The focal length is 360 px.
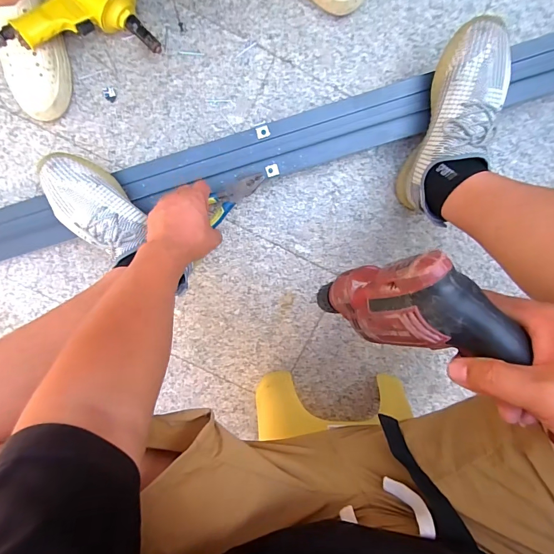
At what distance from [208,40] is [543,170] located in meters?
0.663

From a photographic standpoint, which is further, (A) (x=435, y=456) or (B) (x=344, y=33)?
(B) (x=344, y=33)

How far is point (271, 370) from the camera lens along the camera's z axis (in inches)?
29.53

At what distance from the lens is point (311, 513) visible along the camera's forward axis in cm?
35.7

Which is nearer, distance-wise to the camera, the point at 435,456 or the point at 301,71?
the point at 435,456

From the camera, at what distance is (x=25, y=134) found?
676 millimetres

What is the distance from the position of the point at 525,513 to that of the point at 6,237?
2.907 feet

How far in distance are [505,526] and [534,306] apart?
21.0 cm

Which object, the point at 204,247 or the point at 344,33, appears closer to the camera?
the point at 204,247

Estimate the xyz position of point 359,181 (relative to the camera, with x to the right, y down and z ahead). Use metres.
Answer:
(0.155, -0.180, 0.684)

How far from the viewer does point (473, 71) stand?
20.68 inches

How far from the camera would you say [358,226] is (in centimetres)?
69.9

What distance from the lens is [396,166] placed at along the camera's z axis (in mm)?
679

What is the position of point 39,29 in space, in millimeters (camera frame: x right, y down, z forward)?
(-367, -382, 560)

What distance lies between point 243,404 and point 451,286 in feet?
1.949

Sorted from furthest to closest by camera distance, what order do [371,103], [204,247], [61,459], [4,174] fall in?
[4,174], [371,103], [204,247], [61,459]

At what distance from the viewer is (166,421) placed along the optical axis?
0.373m

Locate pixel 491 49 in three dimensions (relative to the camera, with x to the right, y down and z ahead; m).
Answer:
(0.309, -0.326, 0.522)

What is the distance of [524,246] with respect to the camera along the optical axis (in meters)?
0.413

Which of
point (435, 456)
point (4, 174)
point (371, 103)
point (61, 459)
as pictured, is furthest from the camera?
point (4, 174)

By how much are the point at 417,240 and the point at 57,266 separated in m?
0.707

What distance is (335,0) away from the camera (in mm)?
600

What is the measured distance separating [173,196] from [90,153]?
0.881 feet
